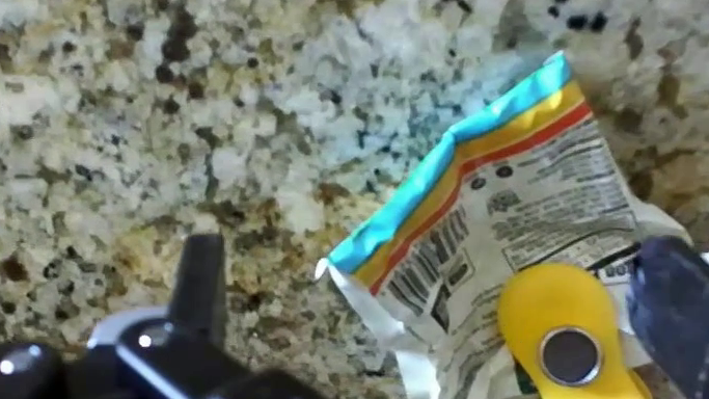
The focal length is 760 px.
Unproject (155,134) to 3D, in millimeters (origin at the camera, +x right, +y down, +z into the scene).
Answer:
(-59, -19, 222)

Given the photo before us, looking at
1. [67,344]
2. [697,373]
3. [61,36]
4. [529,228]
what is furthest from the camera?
[67,344]

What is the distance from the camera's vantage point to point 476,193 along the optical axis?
0.220m

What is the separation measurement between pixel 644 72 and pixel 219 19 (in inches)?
4.60

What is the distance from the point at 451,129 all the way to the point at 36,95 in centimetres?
12.0

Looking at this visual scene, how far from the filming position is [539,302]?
22.8 centimetres

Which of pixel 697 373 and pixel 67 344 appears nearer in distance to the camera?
pixel 697 373

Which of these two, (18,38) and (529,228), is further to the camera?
(529,228)

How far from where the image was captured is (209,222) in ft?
0.769

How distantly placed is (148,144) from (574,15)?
0.125m

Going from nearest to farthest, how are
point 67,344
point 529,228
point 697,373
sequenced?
point 697,373
point 529,228
point 67,344

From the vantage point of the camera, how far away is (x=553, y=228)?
9.09 inches

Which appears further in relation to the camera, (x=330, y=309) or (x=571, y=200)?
(x=330, y=309)

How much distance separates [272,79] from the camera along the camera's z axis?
21.5 cm

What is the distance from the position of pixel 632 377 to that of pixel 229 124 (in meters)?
0.140

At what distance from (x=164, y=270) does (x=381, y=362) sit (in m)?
0.078

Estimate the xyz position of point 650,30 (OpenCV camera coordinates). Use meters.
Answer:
(0.078, -0.045, 0.210)

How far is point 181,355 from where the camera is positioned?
0.354ft

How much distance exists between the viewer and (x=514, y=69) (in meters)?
0.214

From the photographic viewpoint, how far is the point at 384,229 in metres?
0.197

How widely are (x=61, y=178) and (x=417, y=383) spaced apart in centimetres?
12.5

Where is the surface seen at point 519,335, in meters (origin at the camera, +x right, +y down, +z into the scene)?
(0.048, 0.040, 0.231)

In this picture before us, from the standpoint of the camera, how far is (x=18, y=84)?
0.708 feet
